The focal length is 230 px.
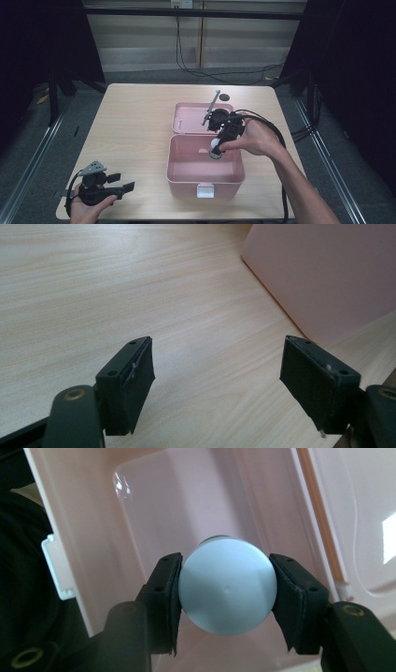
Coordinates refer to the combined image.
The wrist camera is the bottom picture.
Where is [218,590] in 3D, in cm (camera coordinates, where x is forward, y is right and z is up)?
(8.7, 0.8, -1.2)

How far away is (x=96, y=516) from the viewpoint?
203 millimetres

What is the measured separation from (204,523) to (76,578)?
0.500 feet

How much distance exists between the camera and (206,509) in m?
0.260

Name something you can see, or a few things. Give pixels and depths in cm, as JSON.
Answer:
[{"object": "bulb", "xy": [226, 586], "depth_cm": 8.7}, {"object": "bare pink box floor", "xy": [156, 499], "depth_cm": 26.2}]

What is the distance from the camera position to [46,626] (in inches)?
12.02

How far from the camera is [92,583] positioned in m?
0.166

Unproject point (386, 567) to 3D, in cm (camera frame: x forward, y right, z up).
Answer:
(16.9, 14.5, -0.6)

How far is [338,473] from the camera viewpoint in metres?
0.158

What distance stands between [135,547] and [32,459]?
142 millimetres

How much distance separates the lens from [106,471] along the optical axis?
0.822ft

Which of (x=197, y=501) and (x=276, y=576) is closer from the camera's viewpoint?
(x=276, y=576)

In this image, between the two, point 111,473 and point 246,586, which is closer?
point 246,586

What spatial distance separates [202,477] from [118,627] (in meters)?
0.226

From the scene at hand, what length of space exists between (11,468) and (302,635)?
41.6 centimetres

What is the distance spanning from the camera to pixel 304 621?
7.3 centimetres

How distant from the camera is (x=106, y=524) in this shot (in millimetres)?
222

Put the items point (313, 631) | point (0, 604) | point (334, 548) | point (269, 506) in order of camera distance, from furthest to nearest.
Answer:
point (0, 604)
point (269, 506)
point (334, 548)
point (313, 631)
